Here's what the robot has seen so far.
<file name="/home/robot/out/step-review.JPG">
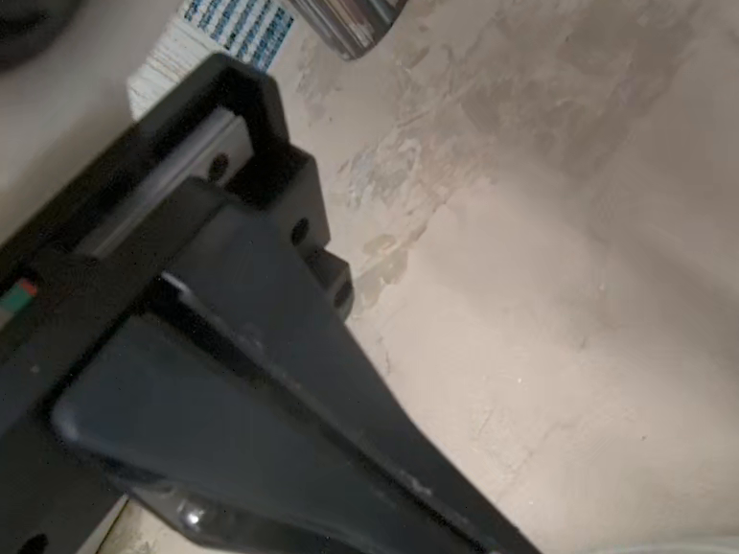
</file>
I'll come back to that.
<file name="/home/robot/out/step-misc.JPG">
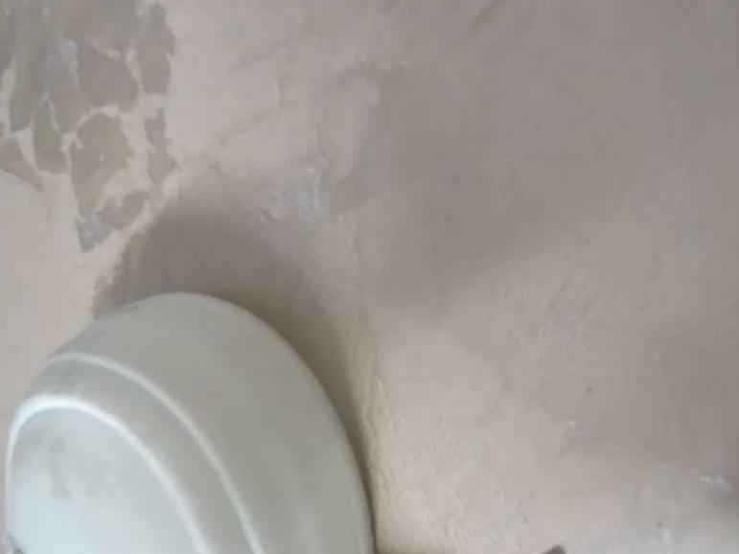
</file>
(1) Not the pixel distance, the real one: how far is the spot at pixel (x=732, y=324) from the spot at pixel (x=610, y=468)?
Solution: Approx. 1.4in.
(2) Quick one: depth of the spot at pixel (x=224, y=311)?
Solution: Approx. 6.0in.
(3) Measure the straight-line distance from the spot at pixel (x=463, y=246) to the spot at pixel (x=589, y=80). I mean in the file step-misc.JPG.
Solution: Approx. 1.5in.
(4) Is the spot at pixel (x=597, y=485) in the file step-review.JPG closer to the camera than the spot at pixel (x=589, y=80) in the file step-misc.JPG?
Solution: No.
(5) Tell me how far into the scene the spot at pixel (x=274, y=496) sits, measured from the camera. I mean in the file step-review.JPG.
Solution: Approx. 3.9in.
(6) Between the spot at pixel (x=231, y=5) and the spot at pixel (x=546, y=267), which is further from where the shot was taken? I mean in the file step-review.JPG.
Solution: The spot at pixel (x=231, y=5).
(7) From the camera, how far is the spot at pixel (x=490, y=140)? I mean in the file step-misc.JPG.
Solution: Approx. 5.2in.
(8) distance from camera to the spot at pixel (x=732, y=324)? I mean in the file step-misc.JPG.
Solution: Approx. 4.3in.
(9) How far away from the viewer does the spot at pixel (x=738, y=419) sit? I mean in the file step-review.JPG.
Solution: Approx. 7.1in.
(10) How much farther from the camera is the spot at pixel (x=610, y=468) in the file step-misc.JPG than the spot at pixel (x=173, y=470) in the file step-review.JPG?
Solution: 1.0in.
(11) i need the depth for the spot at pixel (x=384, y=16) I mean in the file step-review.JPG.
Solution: Approx. 17.9in.
